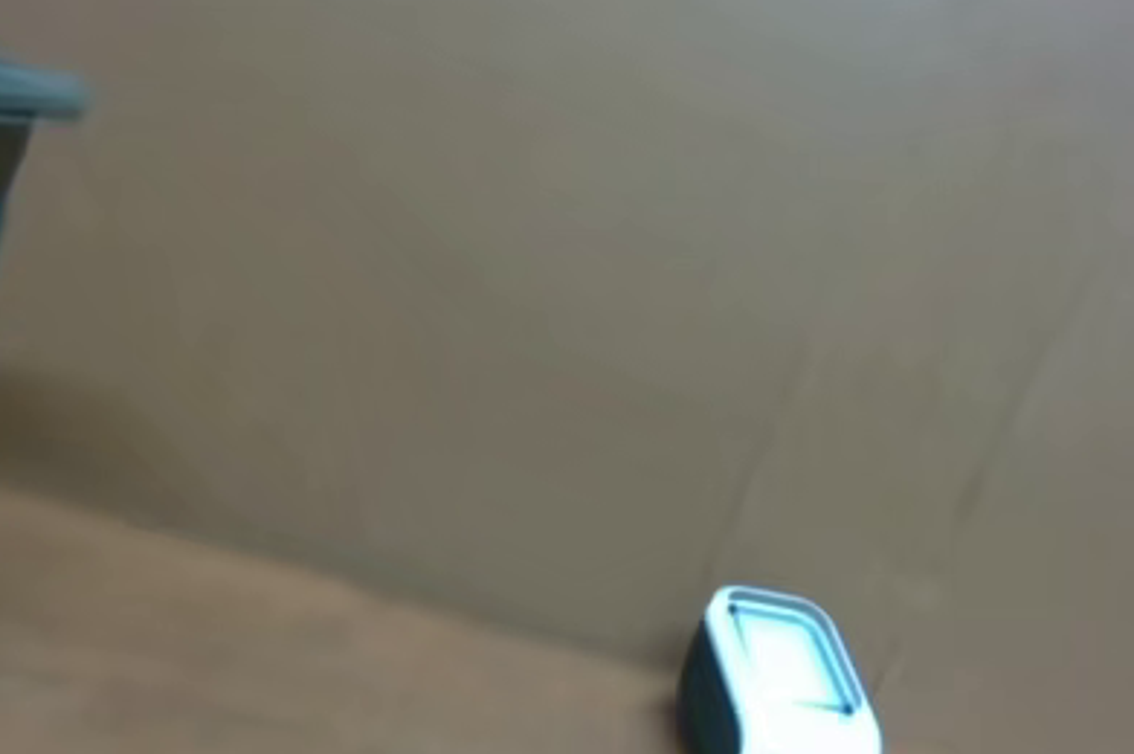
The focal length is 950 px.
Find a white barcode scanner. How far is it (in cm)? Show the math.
Pixel: (775, 720)
Opposite edges: (680, 711), (871, 711)
Span in the image = 871 − 680 = 191 px
Real span ≈ 11.1 cm
Distance from the camera = focal length × real span / span in the image = 950 × 11.1 / 191 = 55.2 cm
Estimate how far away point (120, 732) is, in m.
0.449
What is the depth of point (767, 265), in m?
0.576
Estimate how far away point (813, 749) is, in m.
0.513
